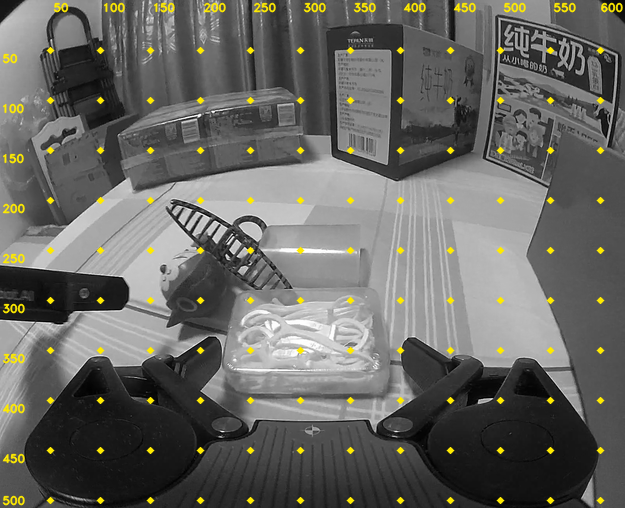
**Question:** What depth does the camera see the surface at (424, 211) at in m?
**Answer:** Approximately 0.287 m.

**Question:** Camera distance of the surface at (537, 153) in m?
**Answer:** I'd say 0.339 m.

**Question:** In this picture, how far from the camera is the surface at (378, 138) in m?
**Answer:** Its depth is about 0.330 m.

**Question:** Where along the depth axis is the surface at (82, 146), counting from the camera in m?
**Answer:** 0.713 m or so.

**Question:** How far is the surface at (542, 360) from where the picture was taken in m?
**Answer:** 0.143 m or so.

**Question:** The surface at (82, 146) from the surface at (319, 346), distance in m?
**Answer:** They're about 1.098 m apart.

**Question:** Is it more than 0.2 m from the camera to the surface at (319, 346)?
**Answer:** No

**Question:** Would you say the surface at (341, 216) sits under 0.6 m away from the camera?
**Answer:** Yes

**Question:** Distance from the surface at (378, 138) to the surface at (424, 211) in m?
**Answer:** About 0.116 m, straight-line.

